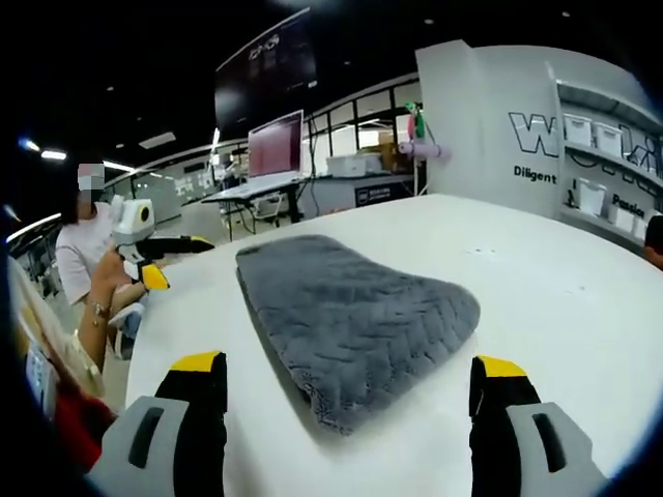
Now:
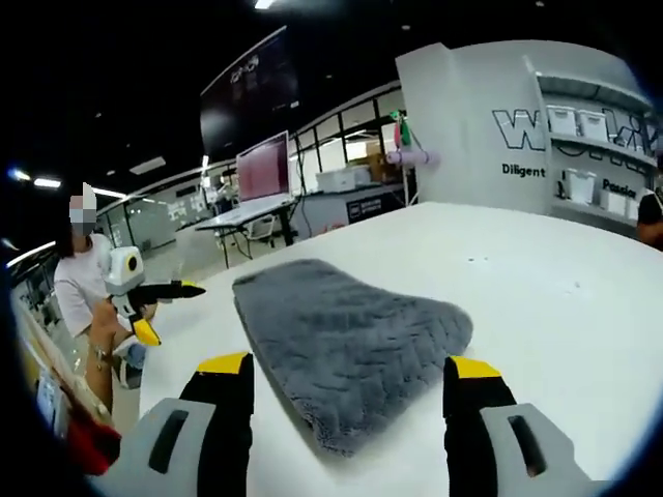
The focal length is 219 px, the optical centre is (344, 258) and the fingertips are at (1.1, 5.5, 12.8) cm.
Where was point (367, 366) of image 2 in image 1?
[372, 338]
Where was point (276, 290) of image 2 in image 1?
[280, 261]
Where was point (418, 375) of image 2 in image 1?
[425, 352]
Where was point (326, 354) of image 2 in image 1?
[330, 325]
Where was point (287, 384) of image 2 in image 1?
[286, 352]
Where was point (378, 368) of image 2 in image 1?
[384, 341]
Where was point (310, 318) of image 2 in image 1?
[314, 289]
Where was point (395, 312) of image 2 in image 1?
[402, 289]
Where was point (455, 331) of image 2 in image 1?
[463, 313]
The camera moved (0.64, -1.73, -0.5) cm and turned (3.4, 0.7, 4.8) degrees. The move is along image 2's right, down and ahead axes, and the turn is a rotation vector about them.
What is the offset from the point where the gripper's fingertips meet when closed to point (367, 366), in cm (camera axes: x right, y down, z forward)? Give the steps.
Same point in image 1: (372, 338)
Lens distortion: too large to triangulate
Estimated depth: about 15.2 cm
Right of the camera: about 1.8 cm
Down from the camera: about 8.2 cm
From the fingertips = (right, down, depth) - fingertips = (1.8, 8.2, 15.2) - (1.1, 5.5, 12.8) = (0.7, 2.7, 2.4) cm
Would closing now pinch that exact spot? no
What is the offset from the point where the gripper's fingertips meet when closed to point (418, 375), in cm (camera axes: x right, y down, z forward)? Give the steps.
Same point in image 1: (425, 352)
Lens distortion: too large to triangulate
Estimated depth: about 13.9 cm
Right of the camera: about 5.5 cm
Down from the camera: about 8.7 cm
From the fingertips = (right, down, depth) - fingertips = (5.5, 8.7, 13.9) - (1.1, 5.5, 12.8) = (4.4, 3.2, 1.1) cm
Would closing now pinch that exact spot? no
